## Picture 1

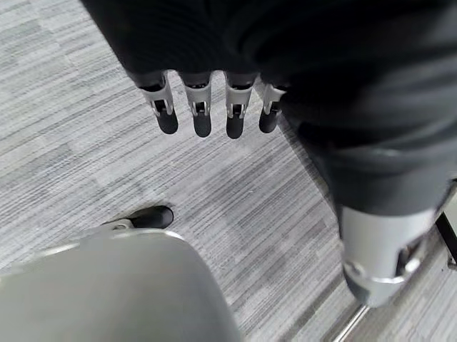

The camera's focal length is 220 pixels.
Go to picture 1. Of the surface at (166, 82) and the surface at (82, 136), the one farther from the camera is the surface at (82, 136).
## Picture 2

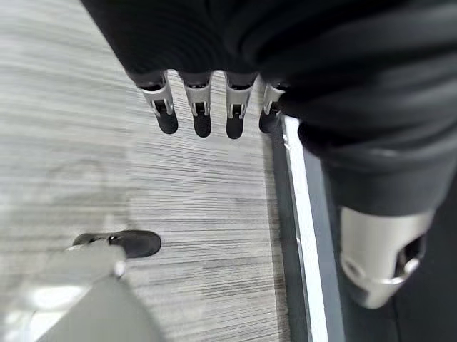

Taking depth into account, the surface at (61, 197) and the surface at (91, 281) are 35.4 centimetres apart.
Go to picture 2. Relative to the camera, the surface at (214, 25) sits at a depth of 6.4 centimetres.
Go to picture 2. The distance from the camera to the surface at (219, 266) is 62.8 centimetres.
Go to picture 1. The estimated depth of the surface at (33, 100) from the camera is 53.5 centimetres.
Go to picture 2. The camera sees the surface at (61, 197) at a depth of 51.5 centimetres.
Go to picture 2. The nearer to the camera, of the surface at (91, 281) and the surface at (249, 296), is the surface at (91, 281).
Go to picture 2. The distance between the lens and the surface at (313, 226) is 60.1 centimetres.
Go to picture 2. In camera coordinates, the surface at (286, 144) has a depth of 64.7 centimetres.
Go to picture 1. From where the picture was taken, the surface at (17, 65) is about 53.1 centimetres away.
